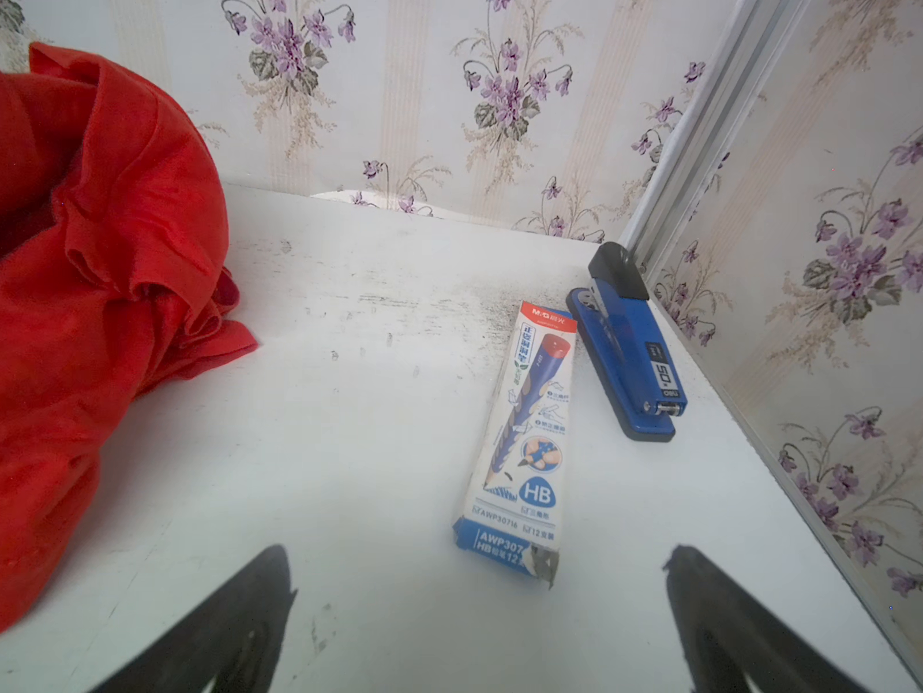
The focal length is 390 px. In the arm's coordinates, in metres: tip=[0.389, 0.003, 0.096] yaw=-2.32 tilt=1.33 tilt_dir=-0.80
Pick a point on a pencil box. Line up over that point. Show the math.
Pencil box: pixel (519, 443)
Going straight down, the gripper lands at: (426, 665)
Error right in the image ≈ 0.044 m
Error up in the image ≈ 0.093 m
Image right, in the arm's axes = (cos(yaw), sin(yaw)) = (cos(-2.32), sin(-2.32)) = (-0.681, -0.732)
Image up, in the arm's axes = (-sin(yaw), cos(yaw)) = (0.732, -0.681)
Move = error right × image right + error up × image up = 0.044 × (-0.681, -0.732) + 0.093 × (0.732, -0.681) = (0.038, -0.096) m
New position = tip + move = (0.389, 0.003) + (0.038, -0.096) = (0.427, -0.093) m
Length of the move = √(0.038² + (-0.096)²) = 0.103 m
Lined up to begin with (within 0.02 m)? 0.103 ≥ 0.02, so no
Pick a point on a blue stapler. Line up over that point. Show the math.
Blue stapler: pixel (627, 342)
Going straight down, the gripper lands at: (426, 665)
Error right in the image ≈ 0.124 m
Error up in the image ≈ 0.167 m
Image right, in the arm's axes = (cos(yaw), sin(yaw)) = (cos(-2.32), sin(-2.32)) = (-0.681, -0.732)
Image up, in the arm's axes = (-sin(yaw), cos(yaw)) = (0.732, -0.681)
Move = error right × image right + error up × image up = 0.124 × (-0.681, -0.732) + 0.167 × (0.732, -0.681) = (0.038, -0.204) m
New position = tip + move = (0.389, 0.003) + (0.038, -0.204) = (0.427, -0.201) m
Length of the move = √(0.038² + (-0.204)²) = 0.208 m
Lined up to begin with (within 0.02 m)? 0.208 ≥ 0.02, so no
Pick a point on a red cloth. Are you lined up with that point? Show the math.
Red cloth: pixel (34, 301)
Going straight down, the gripper lands at: (426, 665)
Error right in the image ≈ -0.168 m
Error up in the image ≈ 0.087 m
Image right, in the arm's axes = (cos(yaw), sin(yaw)) = (cos(-2.32), sin(-2.32)) = (-0.681, -0.732)
Image up, in the arm's axes = (-sin(yaw), cos(yaw)) = (0.732, -0.681)
Move = error right × image right + error up × image up = -0.168 × (-0.681, -0.732) + 0.087 × (0.732, -0.681) = (0.178, 0.064) m
New position = tip + move = (0.389, 0.003) + (0.178, 0.064) = (0.567, 0.067) m
Length of the move = √(0.178² + 0.064²) = 0.189 m
Lined up (within 0.02 m)? 0.189 ≥ 0.02, so no
